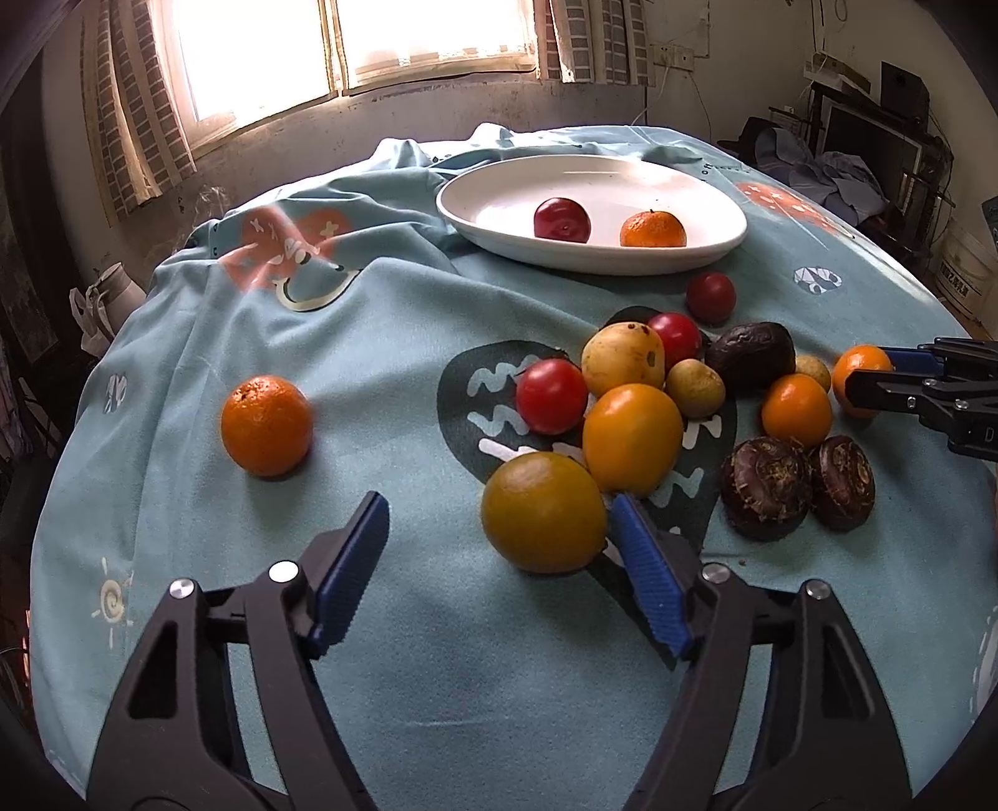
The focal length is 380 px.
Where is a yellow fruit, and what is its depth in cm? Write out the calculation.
Position in the image: (542, 505)
Opposite edges: (480, 513), (605, 513)
Size in the image = 605 − 480 = 125 px
Physical size ≈ 3.8 cm
Distance = focal length × physical size ÷ size in the image = 380 × 3.8 ÷ 125 = 11.6 cm
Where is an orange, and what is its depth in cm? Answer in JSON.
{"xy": [265, 426], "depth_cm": 13.9}
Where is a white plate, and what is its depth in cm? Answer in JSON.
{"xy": [490, 204], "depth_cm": 31.8}
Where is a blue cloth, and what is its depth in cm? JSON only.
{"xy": [479, 685], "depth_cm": 9.5}
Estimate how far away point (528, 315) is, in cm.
18.9
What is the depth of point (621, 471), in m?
0.122
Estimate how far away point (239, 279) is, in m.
0.250
